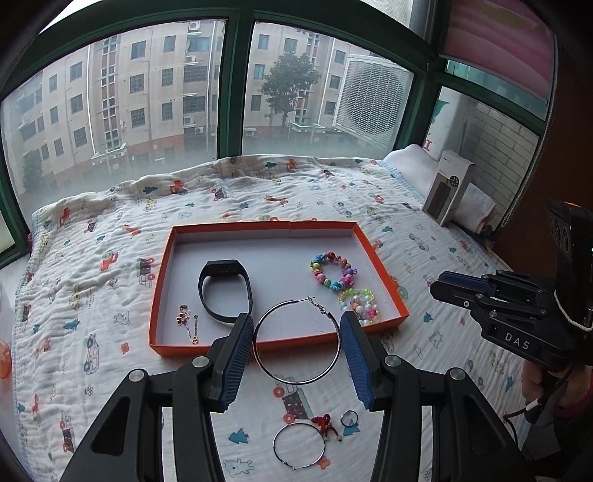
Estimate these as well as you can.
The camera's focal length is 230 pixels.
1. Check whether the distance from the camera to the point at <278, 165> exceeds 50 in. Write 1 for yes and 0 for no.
0
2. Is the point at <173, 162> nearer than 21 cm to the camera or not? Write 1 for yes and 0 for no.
0
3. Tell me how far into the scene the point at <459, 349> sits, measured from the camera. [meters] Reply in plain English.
The depth of the point at <459, 349> is 0.252 m.
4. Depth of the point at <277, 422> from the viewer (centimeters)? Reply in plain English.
The z-distance from the camera to the point at <277, 422> is 17.9 cm.
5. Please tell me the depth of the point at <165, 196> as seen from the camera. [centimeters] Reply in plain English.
The distance between the lens and the point at <165, 196> is 40.5 cm.
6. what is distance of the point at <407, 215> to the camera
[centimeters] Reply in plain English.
In this image, the depth of the point at <407, 215> is roughly 49.2 cm.
